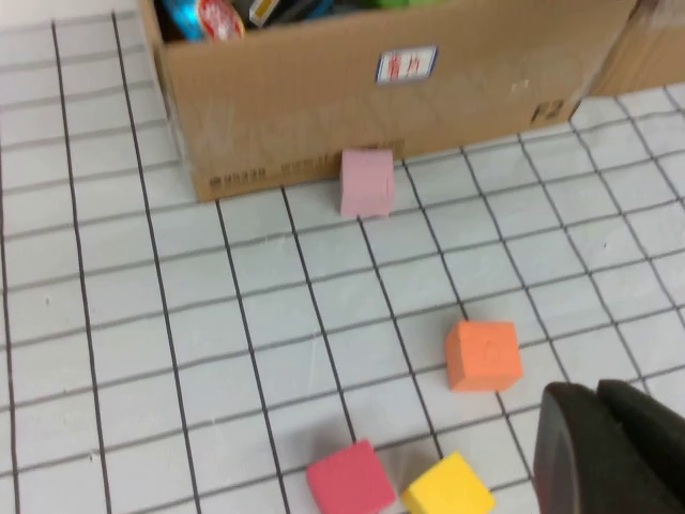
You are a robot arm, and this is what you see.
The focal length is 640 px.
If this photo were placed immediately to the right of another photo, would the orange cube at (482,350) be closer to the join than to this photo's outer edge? No.
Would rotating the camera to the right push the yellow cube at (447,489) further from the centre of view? No.
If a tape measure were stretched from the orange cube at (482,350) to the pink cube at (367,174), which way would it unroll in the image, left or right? Left.
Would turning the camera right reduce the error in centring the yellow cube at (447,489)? Yes.
